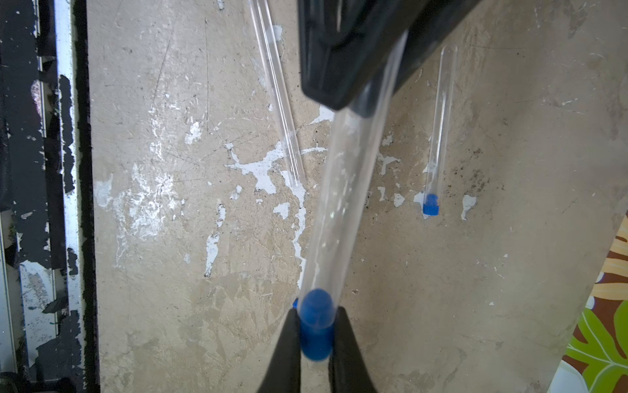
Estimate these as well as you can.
| L/R of the blue plug at (x=431, y=205) w.r.t. gripper | right |
| camera-to-blue plug at (x=431, y=205) distance | 24.3 centimeters |
